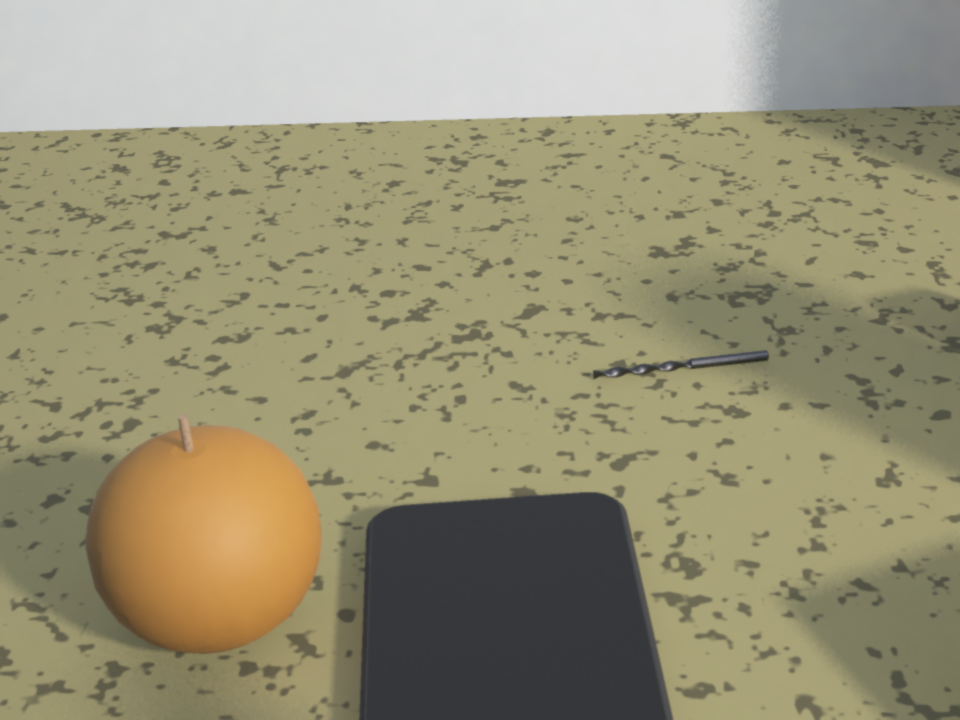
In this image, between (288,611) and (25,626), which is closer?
(288,611)

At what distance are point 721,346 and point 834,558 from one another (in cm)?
12.5

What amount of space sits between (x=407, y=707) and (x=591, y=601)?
0.201 ft

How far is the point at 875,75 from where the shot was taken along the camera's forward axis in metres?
0.708

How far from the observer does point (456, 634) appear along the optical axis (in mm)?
384

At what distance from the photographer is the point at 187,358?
21.13 inches

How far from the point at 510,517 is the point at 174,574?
0.108 m

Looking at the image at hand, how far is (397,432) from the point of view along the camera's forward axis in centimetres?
48.6

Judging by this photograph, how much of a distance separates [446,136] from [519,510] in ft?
1.066

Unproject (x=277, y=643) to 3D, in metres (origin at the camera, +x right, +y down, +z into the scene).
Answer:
(-0.056, 0.078, 0.397)

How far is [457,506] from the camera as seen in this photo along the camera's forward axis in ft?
1.423

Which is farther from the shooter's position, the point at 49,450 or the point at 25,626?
the point at 49,450

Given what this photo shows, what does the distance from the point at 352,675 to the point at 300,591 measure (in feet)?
0.086

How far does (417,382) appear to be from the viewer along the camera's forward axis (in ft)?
1.683

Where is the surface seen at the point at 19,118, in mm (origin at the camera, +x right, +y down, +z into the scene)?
(-238, -125, 749)

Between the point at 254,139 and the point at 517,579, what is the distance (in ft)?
1.264

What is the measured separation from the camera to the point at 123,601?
0.370 m

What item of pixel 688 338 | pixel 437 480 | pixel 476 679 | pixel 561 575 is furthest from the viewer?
pixel 688 338

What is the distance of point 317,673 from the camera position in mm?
386

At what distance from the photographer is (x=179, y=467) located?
37.2 centimetres

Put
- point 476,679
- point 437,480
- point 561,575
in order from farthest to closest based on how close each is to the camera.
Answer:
point 437,480 > point 561,575 > point 476,679

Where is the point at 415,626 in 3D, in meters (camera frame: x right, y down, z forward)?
(-0.017, 0.071, 0.388)
